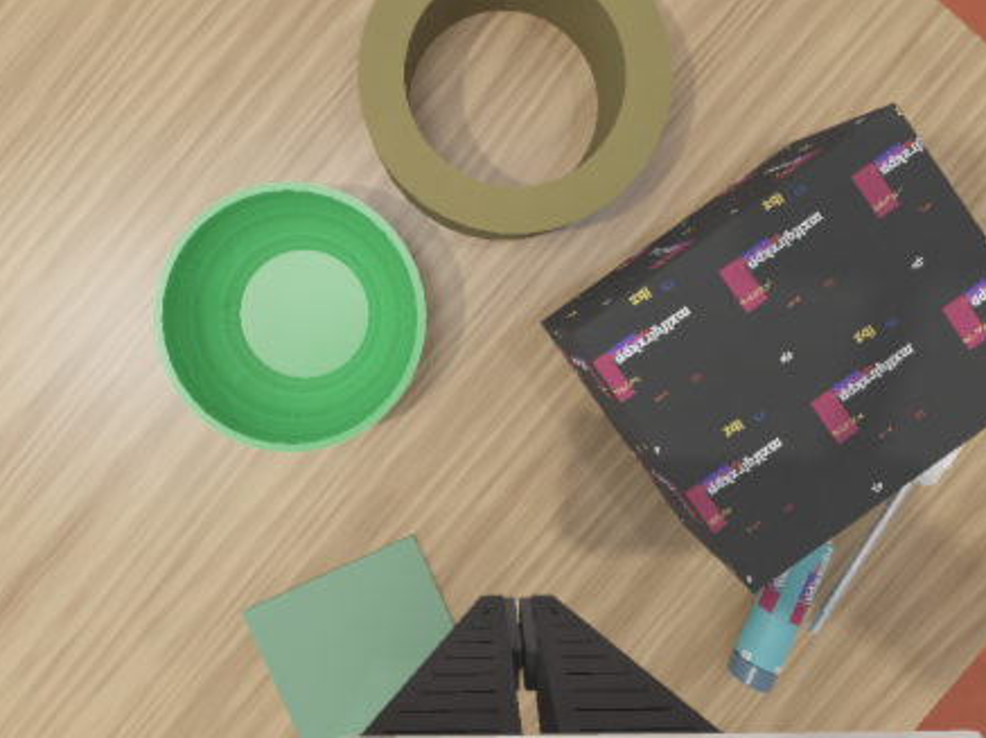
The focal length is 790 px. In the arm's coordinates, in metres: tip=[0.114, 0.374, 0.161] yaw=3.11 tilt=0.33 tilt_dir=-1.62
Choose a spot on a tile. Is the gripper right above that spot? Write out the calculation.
Tile: pixel (350, 637)
Going straight down, the gripper lands at: (476, 451)
Offset right in the image ≈ -0.052 m
Offset up in the image ≈ -0.075 m
Image right, in the arm's axes = (cos(yaw), sin(yaw)) = (cos(3.11), sin(3.11)) = (-1.000, 0.032)
Image up, in the arm's axes = (-sin(yaw), cos(yaw)) = (-0.032, -1.000)
Move = offset right × image right + offset up × image up = -0.052 × (-1.000, 0.032) + (-0.075) × (-0.032, -1.000) = (0.054, 0.073) m
Goal = tip + move = (0.114, 0.374) + (0.054, 0.073) = (0.168, 0.447) m
Distance to move = √(0.054² + 0.073²) = 0.091 m
Lined up (within 0.02 m)? 0.091 ≥ 0.02, so no
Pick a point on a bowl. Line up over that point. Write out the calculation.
Bowl: pixel (289, 317)
Going straight down, the gripper lands at: (476, 451)
Offset right in the image ≈ -0.074 m
Offset up in the image ≈ 0.056 m
Image right, in the arm's axes = (cos(yaw), sin(yaw)) = (cos(3.11), sin(3.11)) = (-1.000, 0.032)
Image up, in the arm's axes = (-sin(yaw), cos(yaw)) = (-0.032, -1.000)
Move = offset right × image right + offset up × image up = -0.074 × (-1.000, 0.032) + 0.056 × (-0.032, -1.000) = (0.072, -0.058) m
Goal = tip + move = (0.114, 0.374) + (0.072, -0.058) = (0.186, 0.316) m
Distance to move = √(0.072² + (-0.058)²) = 0.092 m
Lined up before moving (within 0.02 m)? 0.092 ≥ 0.02, so no
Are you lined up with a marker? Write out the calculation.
Marker: pixel (777, 621)
Going straight down, the gripper lands at: (476, 451)
Offset right in the image ≈ 0.116 m
Offset up in the image ≈ -0.064 m
Image right, in the arm's axes = (cos(yaw), sin(yaw)) = (cos(3.11), sin(3.11)) = (-1.000, 0.032)
Image up, in the arm's axes = (-sin(yaw), cos(yaw)) = (-0.032, -1.000)
Move = offset right × image right + offset up × image up = 0.116 × (-1.000, 0.032) + (-0.064) × (-0.032, -1.000) = (-0.114, 0.068) m
Goal = tip + move = (0.114, 0.374) + (-0.114, 0.068) = (0.000, 0.442) m
Distance to move = √((-0.114)² + 0.068²) = 0.133 m
Lined up (within 0.02 m)? 0.133 ≥ 0.02, so no
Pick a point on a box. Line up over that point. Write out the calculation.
Box: pixel (804, 344)
Going straight down, the gripper lands at: (476, 451)
Offset right in the image ≈ 0.099 m
Offset up in the image ≈ 0.049 m
Image right, in the arm's axes = (cos(yaw), sin(yaw)) = (cos(3.11), sin(3.11)) = (-1.000, 0.032)
Image up, in the arm's axes = (-sin(yaw), cos(yaw)) = (-0.032, -1.000)
Move = offset right × image right + offset up × image up = 0.099 × (-1.000, 0.032) + 0.049 × (-0.032, -1.000) = (-0.101, -0.046) m
Goal = tip + move = (0.114, 0.374) + (-0.101, -0.046) = (0.013, 0.328) m
Distance to move = √((-0.101)² + (-0.046)²) = 0.111 m
Lined up before moving (within 0.02 m)? 0.111 ≥ 0.02, so no
